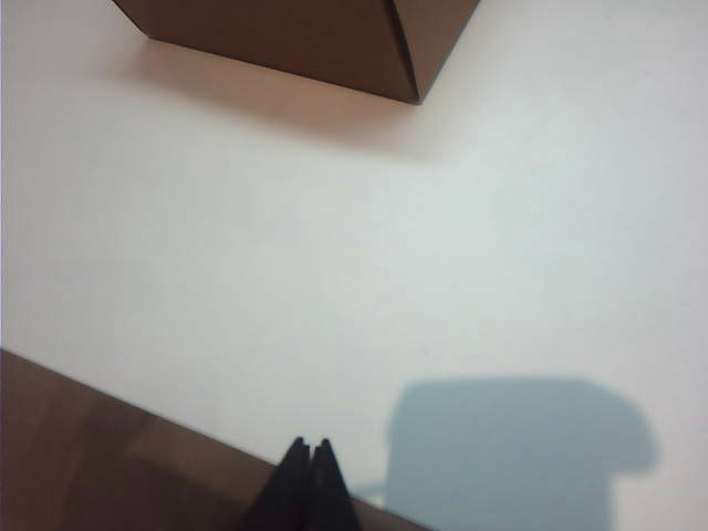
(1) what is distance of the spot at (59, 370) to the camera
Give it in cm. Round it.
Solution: 25
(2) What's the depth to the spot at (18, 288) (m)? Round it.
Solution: 0.28
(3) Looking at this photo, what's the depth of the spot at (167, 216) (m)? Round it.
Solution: 0.26
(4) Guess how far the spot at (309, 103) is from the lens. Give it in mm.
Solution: 257
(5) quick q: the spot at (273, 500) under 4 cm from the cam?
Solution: no
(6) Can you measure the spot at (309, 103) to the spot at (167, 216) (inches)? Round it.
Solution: 4
